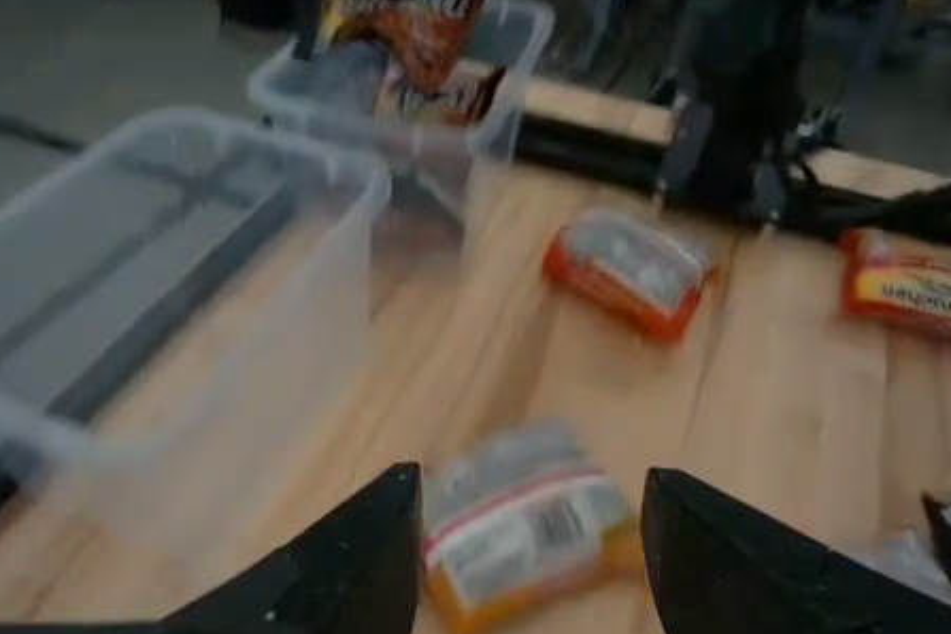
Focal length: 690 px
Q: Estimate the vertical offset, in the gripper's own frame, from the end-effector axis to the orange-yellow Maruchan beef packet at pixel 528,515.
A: You need 5.8 inches down.
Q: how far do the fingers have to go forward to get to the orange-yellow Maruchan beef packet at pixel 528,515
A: Around 9.5 inches forward.
